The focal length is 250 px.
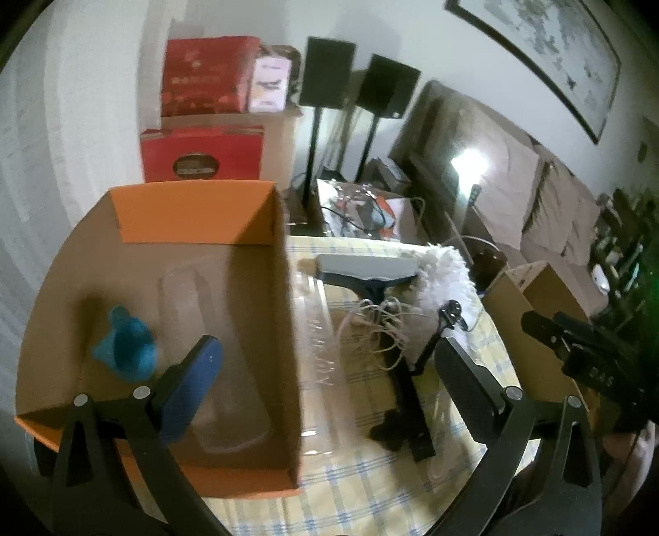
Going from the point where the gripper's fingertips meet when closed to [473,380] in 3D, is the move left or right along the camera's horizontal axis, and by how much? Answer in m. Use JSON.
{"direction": "right", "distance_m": 0.050}

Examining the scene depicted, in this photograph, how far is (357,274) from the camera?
0.31 metres

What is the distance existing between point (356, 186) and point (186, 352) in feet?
2.24

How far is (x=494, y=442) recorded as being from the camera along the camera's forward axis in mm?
48

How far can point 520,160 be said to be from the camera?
0.83 meters

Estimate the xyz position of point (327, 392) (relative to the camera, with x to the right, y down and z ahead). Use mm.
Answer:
(0, 124, 228)

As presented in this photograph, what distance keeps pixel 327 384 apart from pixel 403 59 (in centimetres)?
113.3

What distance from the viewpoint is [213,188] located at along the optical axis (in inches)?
10.47

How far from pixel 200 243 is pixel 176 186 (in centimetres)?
9.2

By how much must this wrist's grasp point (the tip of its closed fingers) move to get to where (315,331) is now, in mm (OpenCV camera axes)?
(-13, 37, 143)

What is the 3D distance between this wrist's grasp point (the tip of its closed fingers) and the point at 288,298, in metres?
0.06

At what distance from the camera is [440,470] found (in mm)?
177

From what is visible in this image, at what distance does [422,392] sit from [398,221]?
0.64m

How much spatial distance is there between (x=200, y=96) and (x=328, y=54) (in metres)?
0.35

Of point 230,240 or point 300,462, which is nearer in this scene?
point 300,462

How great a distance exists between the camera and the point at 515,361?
0.31m

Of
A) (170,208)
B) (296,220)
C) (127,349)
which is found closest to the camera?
(127,349)

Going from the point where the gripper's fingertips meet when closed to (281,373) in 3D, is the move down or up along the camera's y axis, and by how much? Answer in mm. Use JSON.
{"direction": "down", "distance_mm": 68}

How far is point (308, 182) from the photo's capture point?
93.1 centimetres

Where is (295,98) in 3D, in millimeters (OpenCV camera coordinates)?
(-106, -557, 709)

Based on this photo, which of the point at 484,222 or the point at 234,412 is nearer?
the point at 234,412

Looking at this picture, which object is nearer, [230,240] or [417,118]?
[230,240]

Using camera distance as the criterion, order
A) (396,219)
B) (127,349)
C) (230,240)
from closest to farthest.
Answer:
(127,349), (230,240), (396,219)

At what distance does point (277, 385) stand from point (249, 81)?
64.4cm

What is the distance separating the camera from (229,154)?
508mm

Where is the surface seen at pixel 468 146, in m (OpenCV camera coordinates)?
(0.521, -0.446, 0.766)

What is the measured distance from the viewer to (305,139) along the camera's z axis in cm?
93.8
